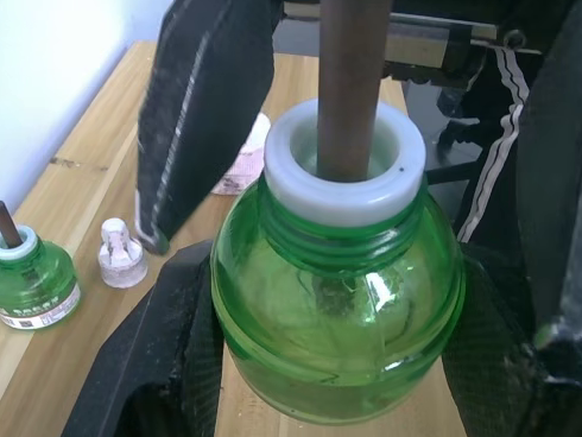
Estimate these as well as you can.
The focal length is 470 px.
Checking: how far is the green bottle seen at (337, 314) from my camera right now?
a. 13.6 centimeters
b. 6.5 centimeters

b.

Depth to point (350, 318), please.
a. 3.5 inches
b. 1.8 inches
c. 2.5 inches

c.

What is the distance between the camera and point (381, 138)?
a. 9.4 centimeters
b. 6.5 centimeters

b.

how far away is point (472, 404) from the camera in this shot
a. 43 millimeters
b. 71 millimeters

b.

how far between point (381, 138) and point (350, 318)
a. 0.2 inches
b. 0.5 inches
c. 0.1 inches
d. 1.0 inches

d.

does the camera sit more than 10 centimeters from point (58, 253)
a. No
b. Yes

b.

